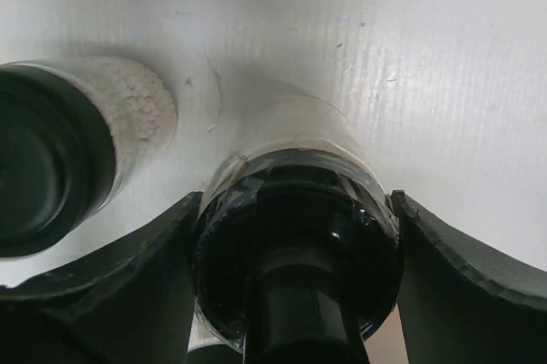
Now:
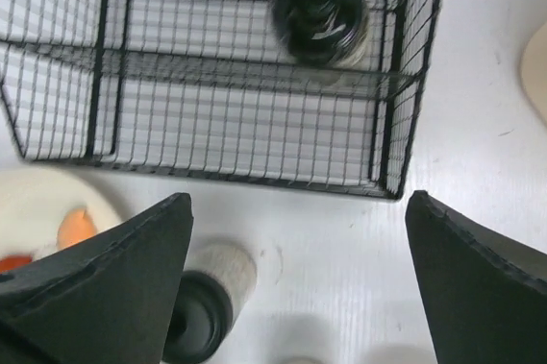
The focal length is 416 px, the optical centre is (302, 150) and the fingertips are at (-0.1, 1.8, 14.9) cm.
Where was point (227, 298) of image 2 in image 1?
[105, 132]
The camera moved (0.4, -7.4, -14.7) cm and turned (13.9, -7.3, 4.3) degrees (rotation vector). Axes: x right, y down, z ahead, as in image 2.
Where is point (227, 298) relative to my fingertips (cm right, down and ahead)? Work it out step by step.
Same point in image 1: (105, 132)
Lens distortion: small
Without the rotation = (105, 132) rotated by (-13.9, 7.3, -4.3) degrees = (166, 245)
Disparity in x = 166 - 227 = -61 px
Pixels from centre = 166 - 302 = -136 px
Depth = (focal length × move right - pixels from centre × move ahead) / disparity = (416 × 0.4 - (-136) × (-14.7)) / (-61) = (166.4 - 1999.2) / (-61) = -1832.8 / (-61) = 30.0 cm
Right of the camera = (x - centre x) × depth / focal length = (227 - 302) × 30.0 / 416 = -5.4 cm
Down from the camera = (y - centre y) × depth / focal length = (298 - 150) × 30.0 / 416 = 10.7 cm
From the fingertips = (right, down, depth) - fingertips = (-5.4, 10.7, 30.0) - (-0.1, 1.8, 14.9) = (-5.3, 8.9, 15.1) cm
Would the fingertips close on that exact spot? no
